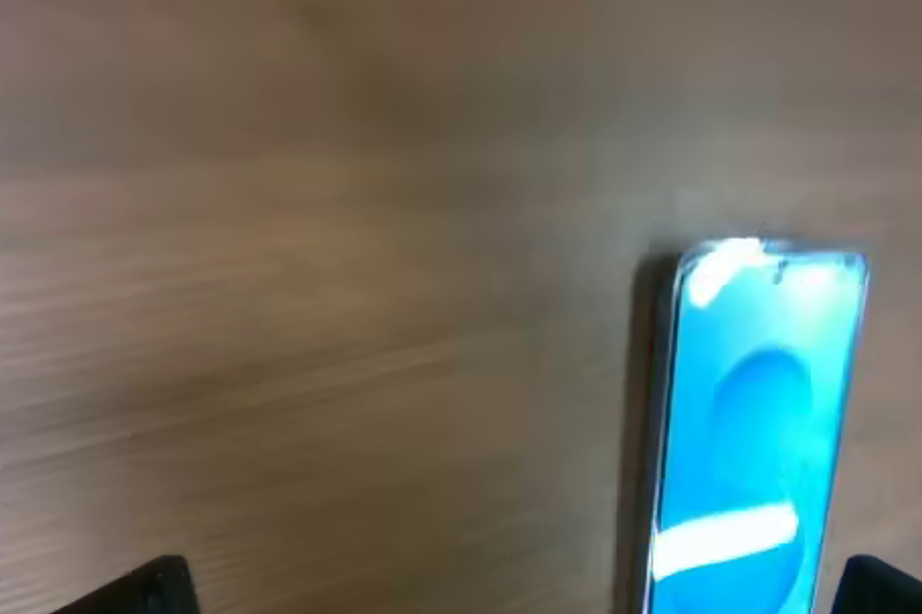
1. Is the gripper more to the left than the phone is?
Yep.
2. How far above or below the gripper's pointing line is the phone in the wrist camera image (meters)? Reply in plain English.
The TCP, moving up or down in the tool frame to center on the phone, needs to go 0.011 metres up.
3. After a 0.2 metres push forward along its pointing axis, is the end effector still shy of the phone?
Nope.
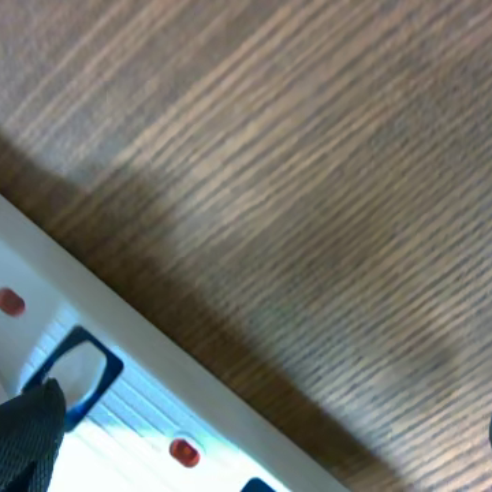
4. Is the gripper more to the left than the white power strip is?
Nope.
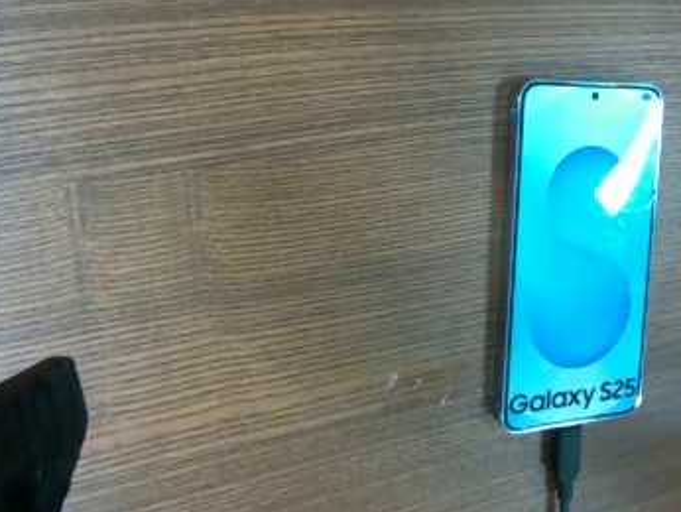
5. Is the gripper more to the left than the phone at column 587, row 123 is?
Yep.
